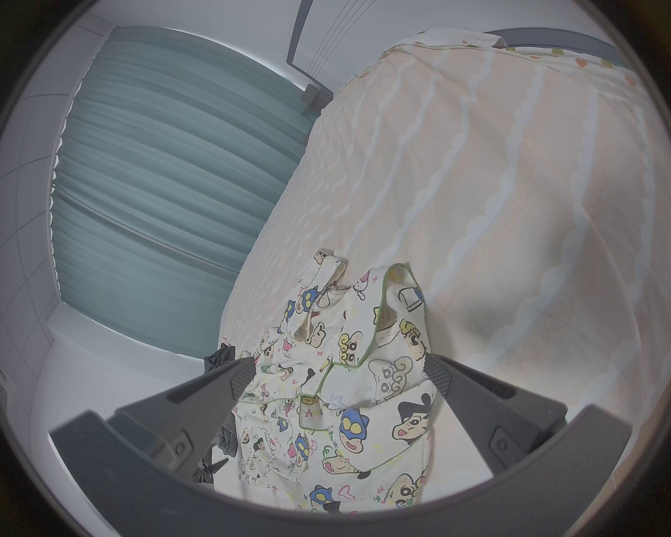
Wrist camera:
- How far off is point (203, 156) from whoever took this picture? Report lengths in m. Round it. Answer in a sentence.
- The range from the camera to point (203, 156) is 1.07 meters.
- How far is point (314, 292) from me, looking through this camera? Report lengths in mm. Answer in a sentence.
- Measured from the camera, point (314, 292) is 276 millimeters away.
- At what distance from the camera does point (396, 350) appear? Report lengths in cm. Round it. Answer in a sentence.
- The range from the camera to point (396, 350) is 15 centimeters.
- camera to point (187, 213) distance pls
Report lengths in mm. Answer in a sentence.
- From where the picture was taken, point (187, 213) is about 1232 millimeters away.
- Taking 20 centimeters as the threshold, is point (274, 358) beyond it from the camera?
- Yes.
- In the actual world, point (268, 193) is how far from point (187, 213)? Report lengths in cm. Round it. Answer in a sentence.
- The distance of point (268, 193) from point (187, 213) is about 73 centimeters.
